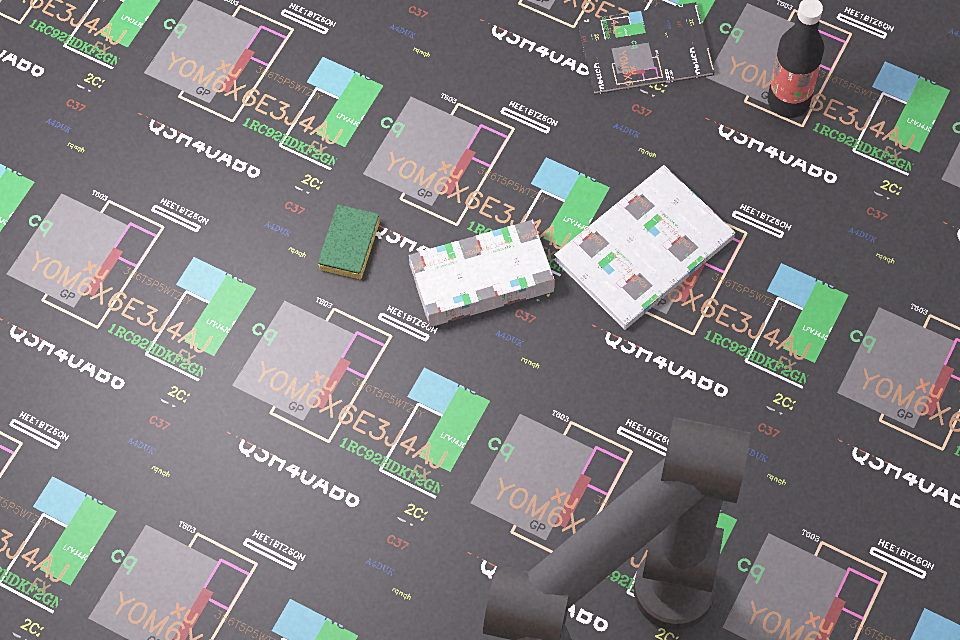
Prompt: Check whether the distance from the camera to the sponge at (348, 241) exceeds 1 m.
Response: Yes

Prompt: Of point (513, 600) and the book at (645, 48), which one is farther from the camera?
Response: book at (645, 48)

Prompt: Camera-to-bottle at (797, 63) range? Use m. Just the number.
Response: 2.68

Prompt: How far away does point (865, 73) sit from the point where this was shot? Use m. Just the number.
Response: 2.83

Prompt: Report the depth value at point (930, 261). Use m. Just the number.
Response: 2.71

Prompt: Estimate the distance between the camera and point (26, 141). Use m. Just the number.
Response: 2.81

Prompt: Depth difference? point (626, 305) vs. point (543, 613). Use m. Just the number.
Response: 0.53

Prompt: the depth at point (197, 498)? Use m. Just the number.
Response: 2.59

